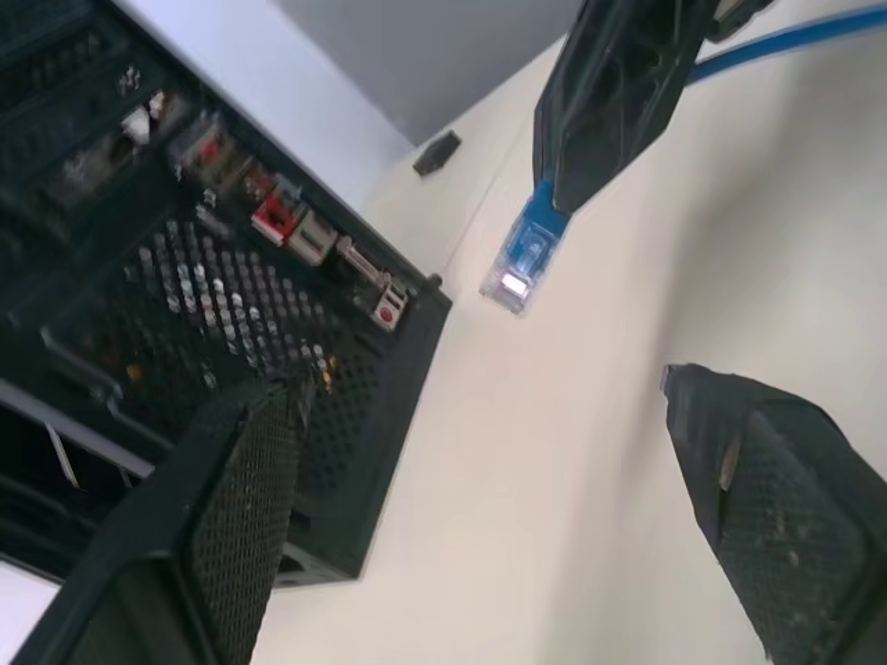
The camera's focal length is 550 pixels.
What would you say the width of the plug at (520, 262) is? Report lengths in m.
The physical width of the plug at (520, 262) comes out to 0.011 metres.
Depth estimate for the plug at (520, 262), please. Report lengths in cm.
Relative to the camera, the plug at (520, 262) sits at a depth of 13.0 centimetres.
